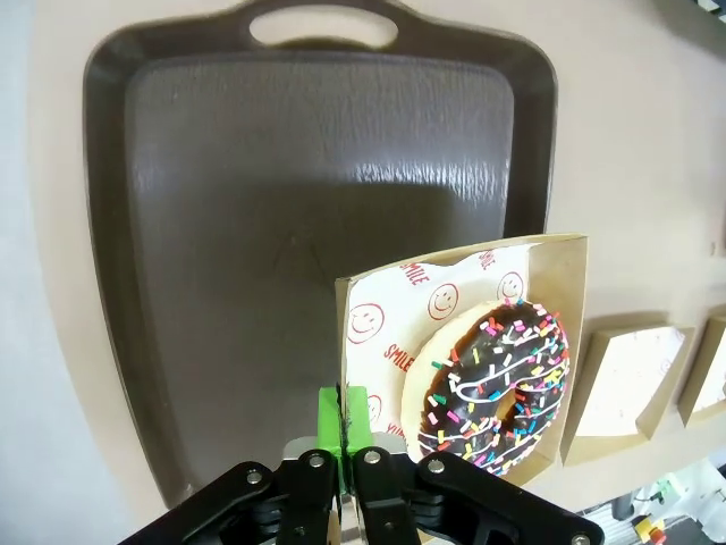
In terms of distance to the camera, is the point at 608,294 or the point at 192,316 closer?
the point at 192,316

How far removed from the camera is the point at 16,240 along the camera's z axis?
23.2 centimetres

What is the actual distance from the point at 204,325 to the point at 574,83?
1.047 feet

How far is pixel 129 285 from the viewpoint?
25.1 cm

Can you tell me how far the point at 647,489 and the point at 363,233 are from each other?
0.894 m

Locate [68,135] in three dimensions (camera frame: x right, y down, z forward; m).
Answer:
(-0.192, -0.097, 0.216)

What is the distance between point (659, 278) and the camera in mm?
315

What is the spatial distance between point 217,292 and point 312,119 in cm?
12.8

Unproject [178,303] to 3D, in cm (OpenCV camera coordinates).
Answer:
(-12.2, 1.6, 26.5)

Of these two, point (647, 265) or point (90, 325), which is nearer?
point (90, 325)

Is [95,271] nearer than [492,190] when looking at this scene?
Yes

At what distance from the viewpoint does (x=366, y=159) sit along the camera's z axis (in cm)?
24.8

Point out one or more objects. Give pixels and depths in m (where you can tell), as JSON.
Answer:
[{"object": "box wall", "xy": [343, 329]}, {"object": "donut", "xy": [497, 386], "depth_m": 0.162}]

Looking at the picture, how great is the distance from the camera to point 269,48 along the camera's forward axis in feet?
0.713

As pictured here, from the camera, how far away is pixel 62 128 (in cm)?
21.3

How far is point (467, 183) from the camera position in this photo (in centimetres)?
26.1

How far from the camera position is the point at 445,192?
261 mm

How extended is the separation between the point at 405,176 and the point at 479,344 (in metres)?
0.135
